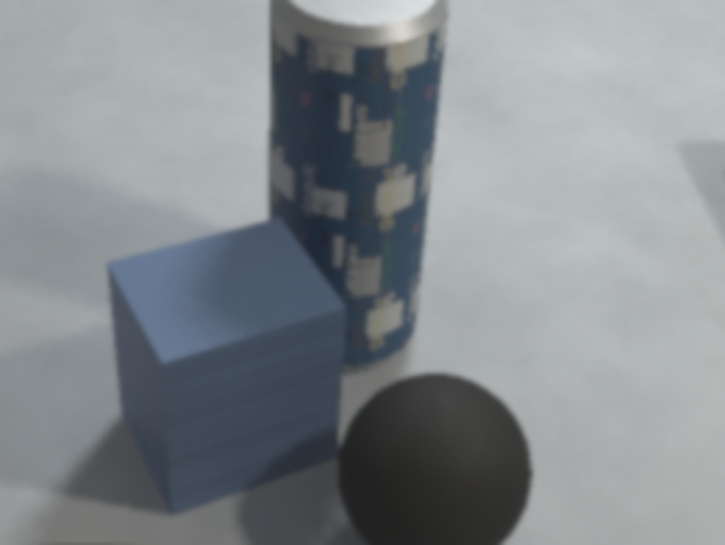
From the viewpoint of this photo, the ball seen at <434, 471> is 34 cm away.
In camera coordinates, the block seen at <226, 362> has a depth of 36 cm.
From the look of it, the can seen at <356, 132> is 38 cm from the camera.
Pixel <273, 360> has a depth from the camera of 37 cm.
The actual distance between the ball seen at <434, 471> and the block seen at <226, 362> is close to 7 cm.
Pixel <273, 360> and the can seen at <356, 132> are 7 cm apart.
